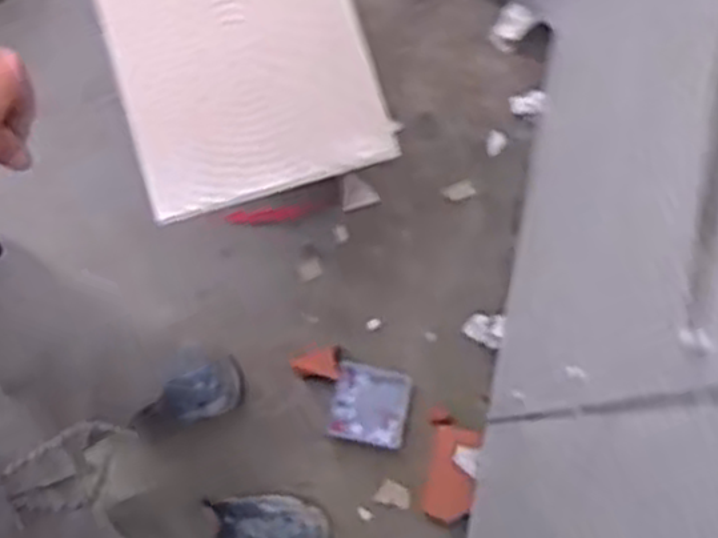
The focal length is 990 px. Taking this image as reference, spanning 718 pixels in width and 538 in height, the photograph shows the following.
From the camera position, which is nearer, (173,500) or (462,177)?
(173,500)

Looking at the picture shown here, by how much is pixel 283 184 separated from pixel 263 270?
346 millimetres

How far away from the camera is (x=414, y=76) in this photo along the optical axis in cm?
156.4

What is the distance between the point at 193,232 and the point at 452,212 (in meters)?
0.396

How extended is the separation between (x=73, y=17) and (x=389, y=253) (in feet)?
2.145

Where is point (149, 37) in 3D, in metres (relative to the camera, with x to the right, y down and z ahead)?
(-0.257, -0.284, 1.217)

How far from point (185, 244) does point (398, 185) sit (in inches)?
13.34

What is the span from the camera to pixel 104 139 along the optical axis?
4.968ft

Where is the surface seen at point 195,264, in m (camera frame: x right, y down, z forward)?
(-0.247, -0.007, 1.495)

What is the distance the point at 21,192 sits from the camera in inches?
58.15

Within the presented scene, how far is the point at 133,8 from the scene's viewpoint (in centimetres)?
122.0

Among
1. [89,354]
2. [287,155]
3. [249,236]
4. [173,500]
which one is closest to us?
[89,354]

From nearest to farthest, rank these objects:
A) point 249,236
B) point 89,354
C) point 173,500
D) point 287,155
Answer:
point 89,354
point 287,155
point 173,500
point 249,236

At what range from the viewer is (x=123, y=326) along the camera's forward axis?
0.877 meters

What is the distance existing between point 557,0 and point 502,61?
0.124 m

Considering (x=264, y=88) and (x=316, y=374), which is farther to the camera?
(x=316, y=374)

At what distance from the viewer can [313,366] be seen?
1.454 meters

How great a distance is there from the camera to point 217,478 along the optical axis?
1.393 m

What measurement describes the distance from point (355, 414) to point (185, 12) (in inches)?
24.14

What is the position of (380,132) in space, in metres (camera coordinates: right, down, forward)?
(0.026, -0.164, 1.188)

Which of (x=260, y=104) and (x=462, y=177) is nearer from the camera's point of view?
(x=260, y=104)

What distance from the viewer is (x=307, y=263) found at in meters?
1.503

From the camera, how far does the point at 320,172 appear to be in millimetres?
1182
